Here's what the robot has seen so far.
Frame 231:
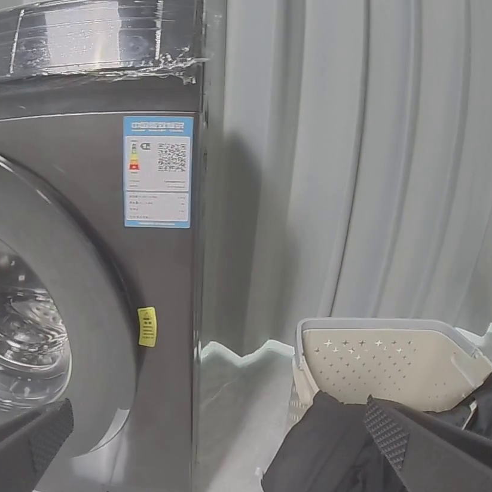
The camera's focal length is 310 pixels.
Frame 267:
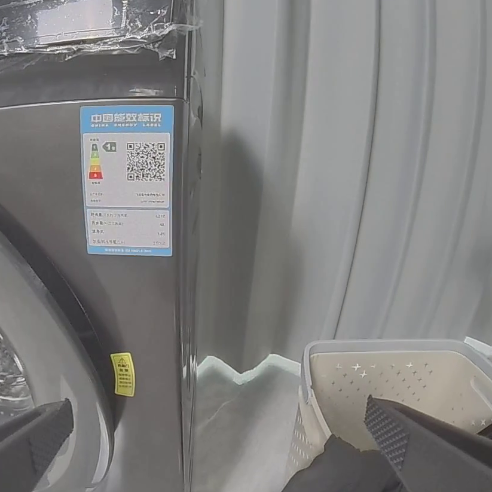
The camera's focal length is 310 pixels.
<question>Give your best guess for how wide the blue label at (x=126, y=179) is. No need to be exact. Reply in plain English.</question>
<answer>67 millimetres wide.</answer>
